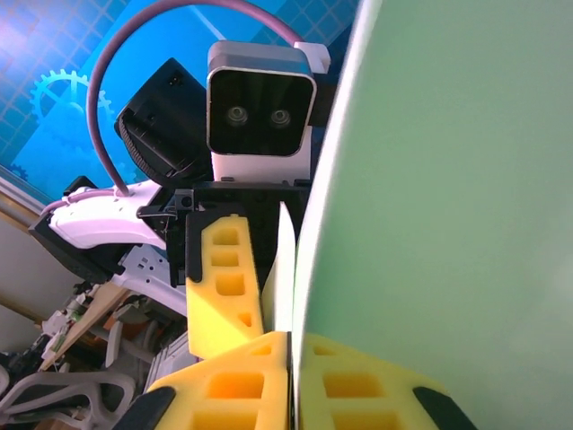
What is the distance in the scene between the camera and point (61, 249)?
41.7 centimetres

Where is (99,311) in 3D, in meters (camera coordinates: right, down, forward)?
(-1.148, 0.595, 2.137)

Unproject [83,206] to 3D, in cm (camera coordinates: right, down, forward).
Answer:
(-22.6, -1.0, 38.9)

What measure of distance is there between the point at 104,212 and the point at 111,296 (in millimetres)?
2111

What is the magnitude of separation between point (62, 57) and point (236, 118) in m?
0.700

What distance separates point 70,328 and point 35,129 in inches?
77.82

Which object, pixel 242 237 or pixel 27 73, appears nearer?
pixel 242 237

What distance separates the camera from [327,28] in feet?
2.225

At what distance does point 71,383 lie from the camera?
1750 millimetres

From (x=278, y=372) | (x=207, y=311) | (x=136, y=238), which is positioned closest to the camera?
(x=278, y=372)

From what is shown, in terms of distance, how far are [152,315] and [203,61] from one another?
220.5 centimetres

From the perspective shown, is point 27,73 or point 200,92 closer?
point 200,92

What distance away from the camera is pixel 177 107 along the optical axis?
22.0cm

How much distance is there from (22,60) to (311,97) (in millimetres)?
767

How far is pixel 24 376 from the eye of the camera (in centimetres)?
201.6

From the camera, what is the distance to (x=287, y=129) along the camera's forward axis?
6.21 inches

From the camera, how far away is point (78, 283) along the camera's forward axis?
2.347m

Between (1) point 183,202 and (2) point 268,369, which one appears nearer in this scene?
(2) point 268,369

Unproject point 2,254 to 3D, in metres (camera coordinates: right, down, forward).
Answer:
(-1.743, 0.242, 2.137)

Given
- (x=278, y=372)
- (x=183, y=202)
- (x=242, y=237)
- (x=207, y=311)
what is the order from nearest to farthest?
(x=278, y=372), (x=207, y=311), (x=242, y=237), (x=183, y=202)

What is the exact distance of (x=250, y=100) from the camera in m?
0.146

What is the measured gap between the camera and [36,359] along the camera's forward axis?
2146 mm
